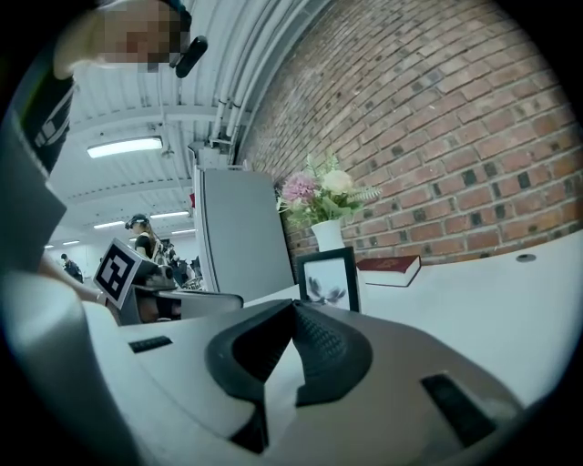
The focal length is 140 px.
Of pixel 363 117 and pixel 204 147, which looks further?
pixel 204 147

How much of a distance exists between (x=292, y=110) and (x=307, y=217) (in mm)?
982

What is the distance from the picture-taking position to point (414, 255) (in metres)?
0.37

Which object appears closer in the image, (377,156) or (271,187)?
(377,156)

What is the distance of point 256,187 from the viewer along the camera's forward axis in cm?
95.2

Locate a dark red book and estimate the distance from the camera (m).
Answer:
(389, 268), 0.334 m

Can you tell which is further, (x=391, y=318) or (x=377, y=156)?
(x=377, y=156)

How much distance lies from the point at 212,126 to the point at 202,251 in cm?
213.5

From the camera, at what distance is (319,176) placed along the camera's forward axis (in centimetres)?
21.8

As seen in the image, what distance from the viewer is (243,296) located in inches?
29.40

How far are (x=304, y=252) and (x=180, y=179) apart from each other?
347.1cm

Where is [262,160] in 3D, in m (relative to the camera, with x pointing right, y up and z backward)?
(-0.288, 0.700, -1.321)

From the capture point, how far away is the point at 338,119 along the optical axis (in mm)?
545

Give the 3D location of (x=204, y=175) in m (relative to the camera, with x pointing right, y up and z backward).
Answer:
(-0.556, 0.341, -0.767)

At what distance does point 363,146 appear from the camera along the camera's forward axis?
48.1 centimetres

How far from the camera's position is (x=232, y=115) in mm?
1271

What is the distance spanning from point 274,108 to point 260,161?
1.818 feet

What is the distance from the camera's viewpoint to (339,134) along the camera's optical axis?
1.845 ft
